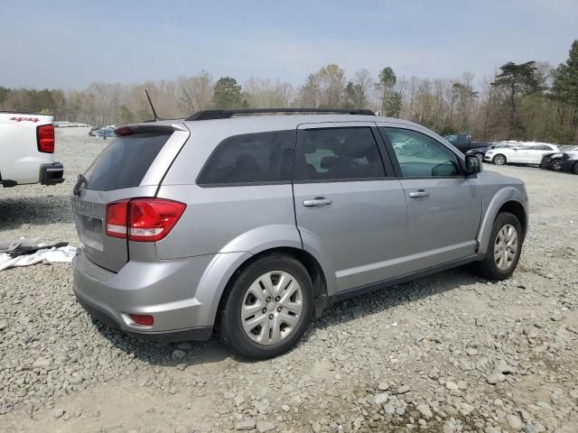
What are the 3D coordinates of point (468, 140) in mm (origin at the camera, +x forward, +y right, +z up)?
(28594, 11357, 4834)

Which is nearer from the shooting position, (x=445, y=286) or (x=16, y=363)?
(x=16, y=363)

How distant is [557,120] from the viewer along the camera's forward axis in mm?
55125

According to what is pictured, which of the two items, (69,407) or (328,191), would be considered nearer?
(69,407)

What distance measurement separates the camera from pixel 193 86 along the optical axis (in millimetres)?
64938

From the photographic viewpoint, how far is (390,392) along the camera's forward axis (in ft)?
9.59

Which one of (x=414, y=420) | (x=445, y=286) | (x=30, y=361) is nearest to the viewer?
(x=414, y=420)

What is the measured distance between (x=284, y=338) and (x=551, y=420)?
1.72 meters

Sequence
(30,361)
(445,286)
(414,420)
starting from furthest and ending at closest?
1. (445,286)
2. (30,361)
3. (414,420)

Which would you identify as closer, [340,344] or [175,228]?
[175,228]

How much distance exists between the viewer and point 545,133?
55.2 m

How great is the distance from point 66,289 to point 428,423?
347cm

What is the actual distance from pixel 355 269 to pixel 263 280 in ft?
2.85

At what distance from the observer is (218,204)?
115 inches

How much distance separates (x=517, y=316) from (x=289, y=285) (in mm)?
2245

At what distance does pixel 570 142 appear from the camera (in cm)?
5009

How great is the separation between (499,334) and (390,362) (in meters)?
1.09

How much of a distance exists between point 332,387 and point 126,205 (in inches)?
70.0

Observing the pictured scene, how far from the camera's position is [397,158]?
3996mm

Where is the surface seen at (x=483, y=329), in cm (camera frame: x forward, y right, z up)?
(379, 164, -95)

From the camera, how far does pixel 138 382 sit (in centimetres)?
300

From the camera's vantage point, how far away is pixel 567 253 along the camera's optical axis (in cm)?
614

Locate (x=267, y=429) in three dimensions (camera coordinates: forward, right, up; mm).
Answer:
(2576, -121, -1219)
